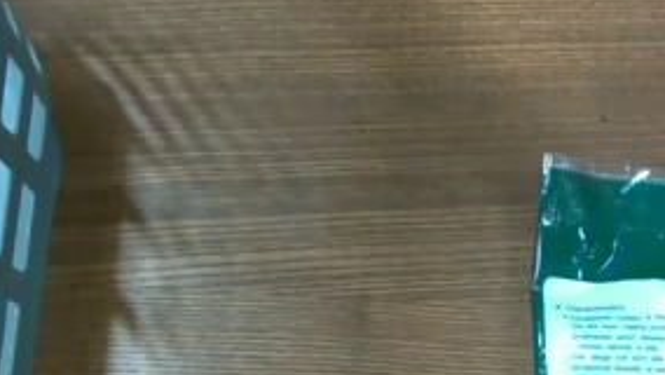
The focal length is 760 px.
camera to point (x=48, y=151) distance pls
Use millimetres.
That's 280 millimetres.
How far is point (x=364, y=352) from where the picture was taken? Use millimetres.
It's roughly 272 millimetres from the lens.
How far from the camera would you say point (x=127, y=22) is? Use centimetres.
It's about 32.0 centimetres away.
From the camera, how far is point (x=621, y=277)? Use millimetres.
It's about 263 millimetres away.
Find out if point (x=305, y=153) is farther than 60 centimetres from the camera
no
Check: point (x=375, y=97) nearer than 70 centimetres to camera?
yes
